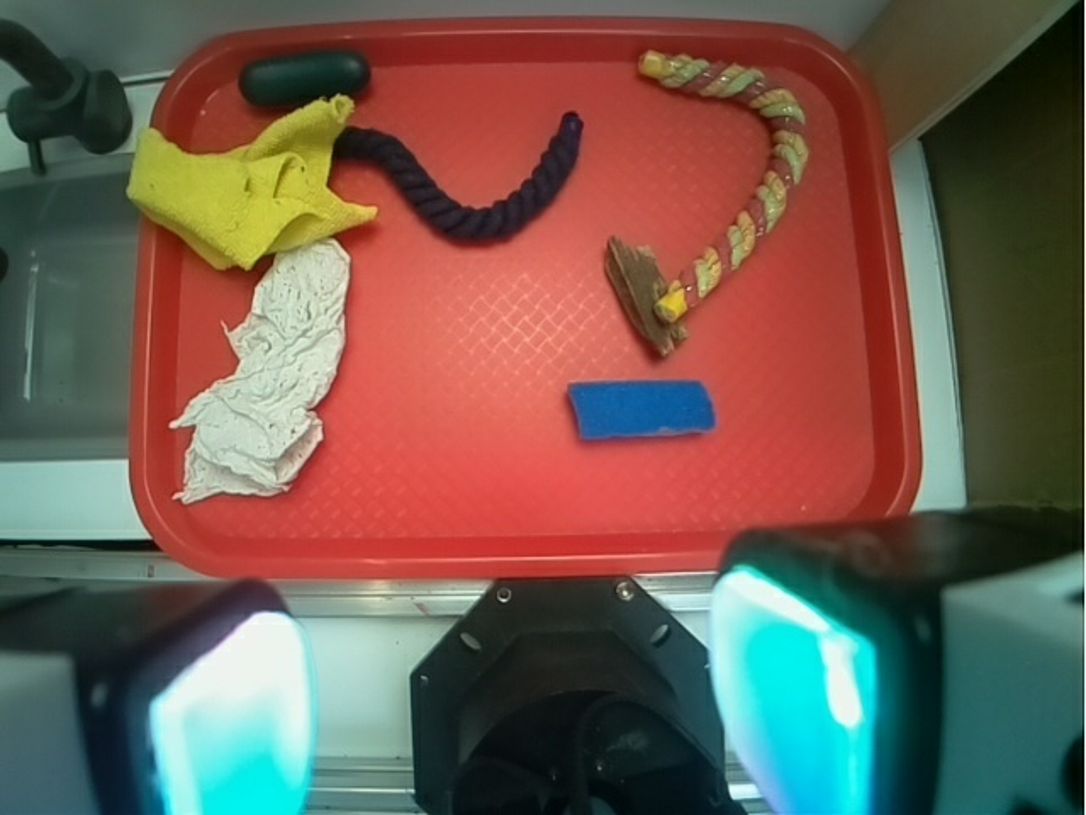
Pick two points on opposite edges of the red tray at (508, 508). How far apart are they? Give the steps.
True size ≈ 41.6 cm
Edge pixels: (137, 306), (905, 289)
Size in pixels = √((905 − 137)² + (306 − 289)²) = 768 px
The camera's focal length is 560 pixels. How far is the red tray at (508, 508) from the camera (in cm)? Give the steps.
Distance = focal length × true size ÷ size in pixels = 560 × 41.6 ÷ 768 = 30.3 cm
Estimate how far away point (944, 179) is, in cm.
31.2
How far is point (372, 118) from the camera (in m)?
0.31
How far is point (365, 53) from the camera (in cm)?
30.8
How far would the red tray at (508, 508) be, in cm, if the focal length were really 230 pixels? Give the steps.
Distance = focal length × true size ÷ size in pixels = 230 × 41.6 ÷ 768 = 12.5 cm
